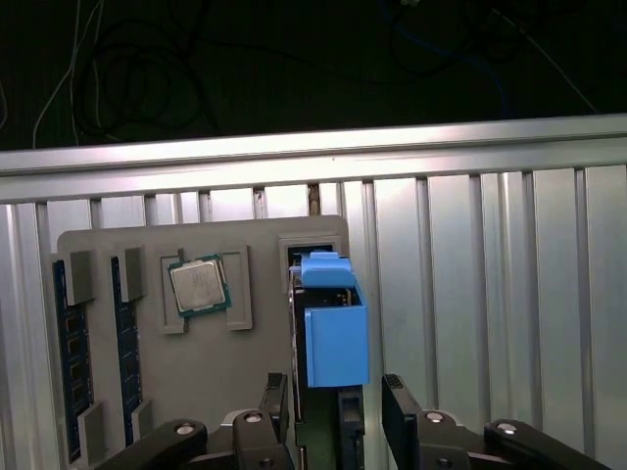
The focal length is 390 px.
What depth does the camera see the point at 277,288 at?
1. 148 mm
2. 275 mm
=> 2
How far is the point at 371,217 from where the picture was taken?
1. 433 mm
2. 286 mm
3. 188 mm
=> 2
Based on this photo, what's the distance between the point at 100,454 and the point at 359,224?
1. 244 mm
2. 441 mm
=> 1
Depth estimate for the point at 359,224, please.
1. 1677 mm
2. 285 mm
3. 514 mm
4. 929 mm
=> 2
